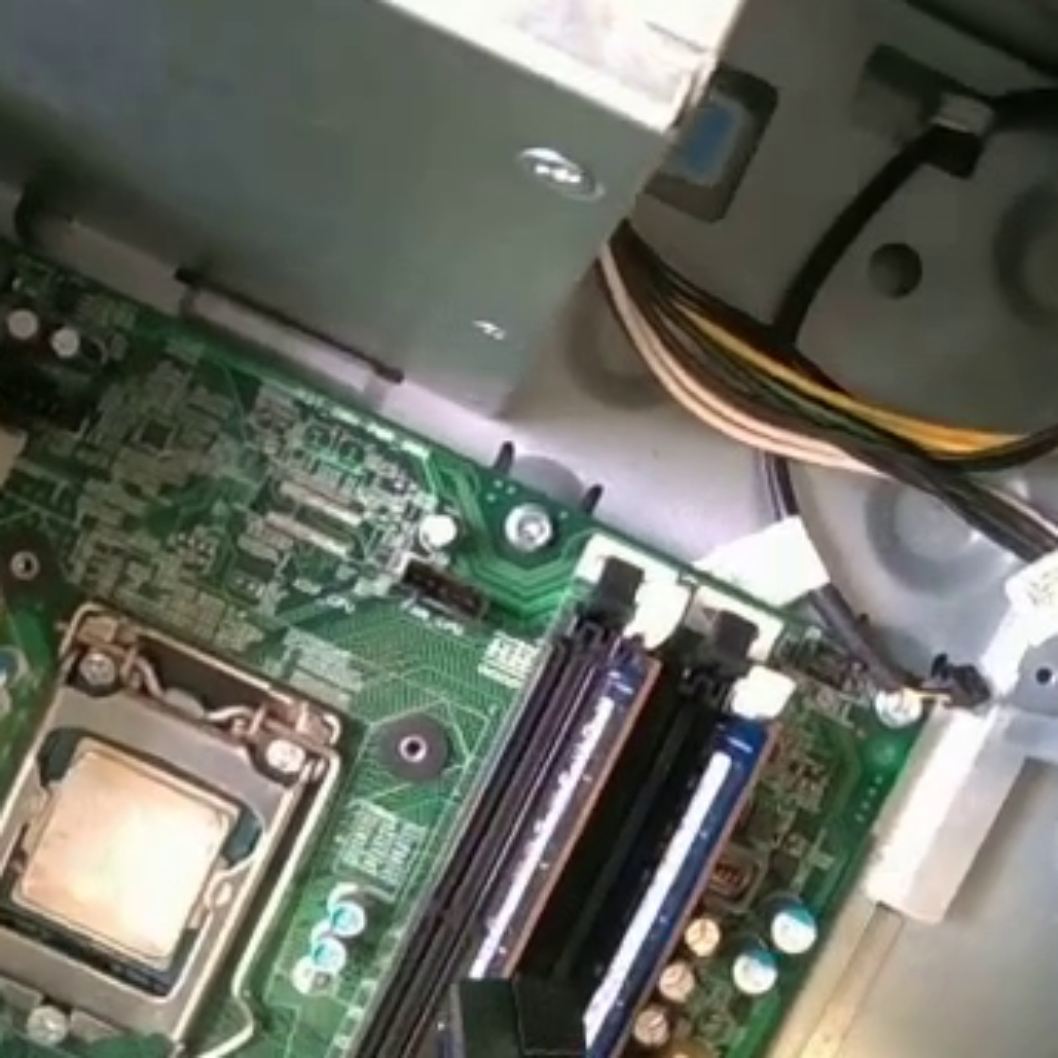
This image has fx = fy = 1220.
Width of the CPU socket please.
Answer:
2.0 inches, roughly.
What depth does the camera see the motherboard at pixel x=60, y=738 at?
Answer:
Its depth is about 8.3 inches.
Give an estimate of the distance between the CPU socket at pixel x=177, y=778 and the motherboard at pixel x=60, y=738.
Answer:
About 0.8 inches, straight-line.
